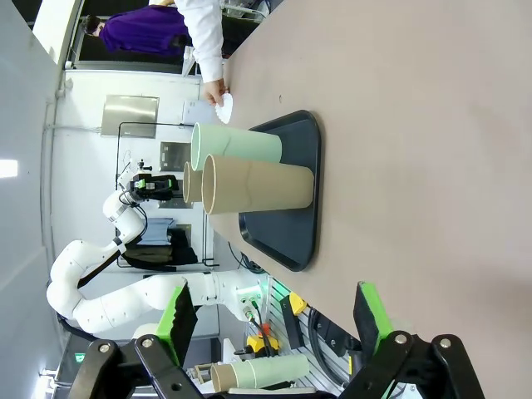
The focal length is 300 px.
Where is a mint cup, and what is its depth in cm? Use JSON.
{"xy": [211, 139], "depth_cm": 48.7}
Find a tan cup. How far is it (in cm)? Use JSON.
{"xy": [237, 184], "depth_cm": 39.1}
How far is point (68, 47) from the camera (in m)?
3.321
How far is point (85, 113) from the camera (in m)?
3.573
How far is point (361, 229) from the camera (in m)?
0.361
